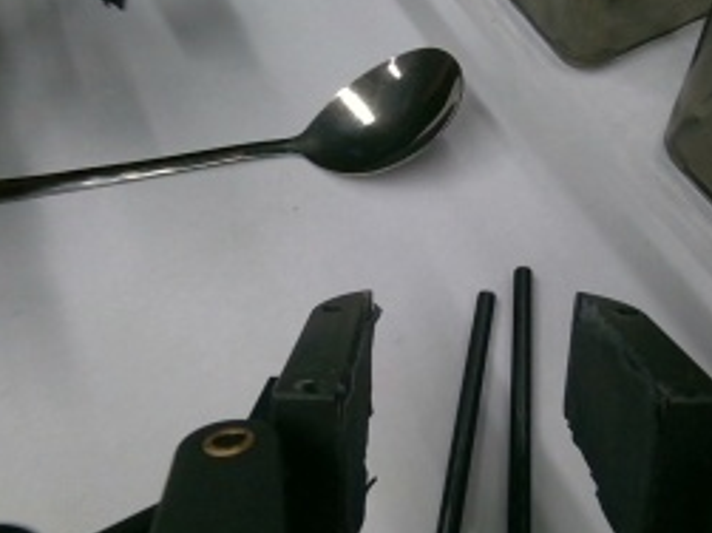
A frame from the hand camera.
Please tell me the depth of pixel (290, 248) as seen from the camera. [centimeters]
about 17.0 centimeters
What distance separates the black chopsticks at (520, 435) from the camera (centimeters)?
about 13.3 centimeters
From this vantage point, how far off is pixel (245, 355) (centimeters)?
about 15.7 centimeters
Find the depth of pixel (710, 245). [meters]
about 0.148 meters
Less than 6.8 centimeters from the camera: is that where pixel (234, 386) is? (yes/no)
no
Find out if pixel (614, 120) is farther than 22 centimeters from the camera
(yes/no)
no
